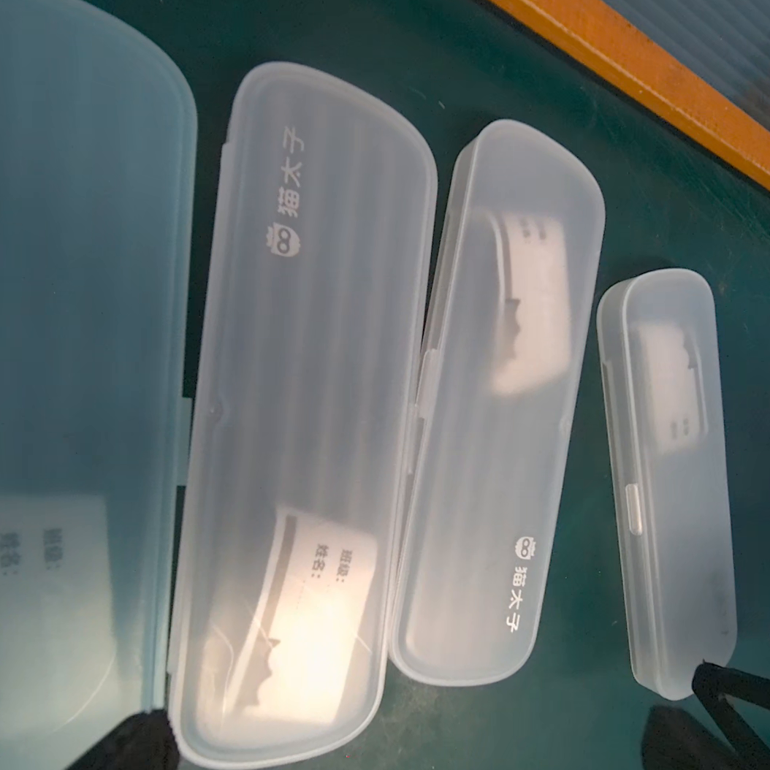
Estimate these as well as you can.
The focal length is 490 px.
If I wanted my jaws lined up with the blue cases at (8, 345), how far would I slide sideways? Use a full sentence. The off-center distance of the blue cases at (8, 345) from the gripper centerline is 0.103 m left.
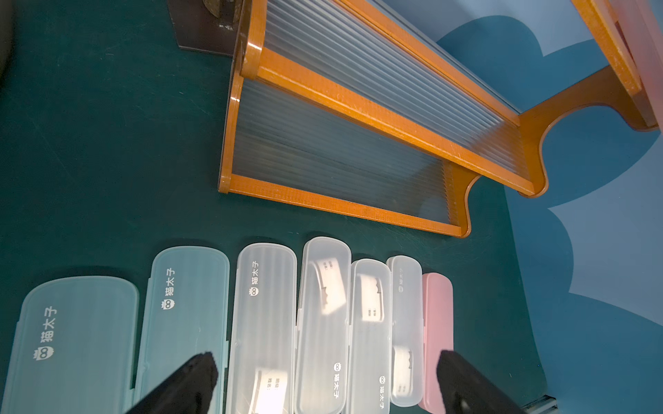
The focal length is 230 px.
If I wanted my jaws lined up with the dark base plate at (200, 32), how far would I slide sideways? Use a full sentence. The off-center distance of the dark base plate at (200, 32) from the gripper centerline is 0.171 m left.
